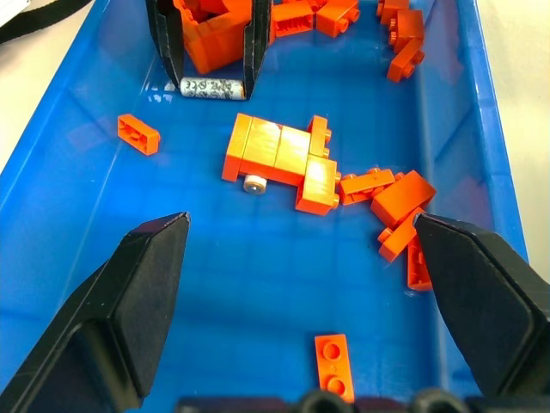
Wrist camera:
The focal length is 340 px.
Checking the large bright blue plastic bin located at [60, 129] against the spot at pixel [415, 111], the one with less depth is the large bright blue plastic bin located at [60, 129].
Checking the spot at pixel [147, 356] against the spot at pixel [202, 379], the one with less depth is the spot at pixel [147, 356].
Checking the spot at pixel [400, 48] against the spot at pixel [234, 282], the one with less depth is the spot at pixel [234, 282].
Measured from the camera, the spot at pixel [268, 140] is 192 mm away.
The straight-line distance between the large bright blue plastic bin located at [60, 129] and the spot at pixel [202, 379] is 149 mm.
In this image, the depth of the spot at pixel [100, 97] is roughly 206 mm.
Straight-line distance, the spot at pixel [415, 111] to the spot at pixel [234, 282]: 160 mm.
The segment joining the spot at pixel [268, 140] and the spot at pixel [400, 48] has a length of 132 mm.
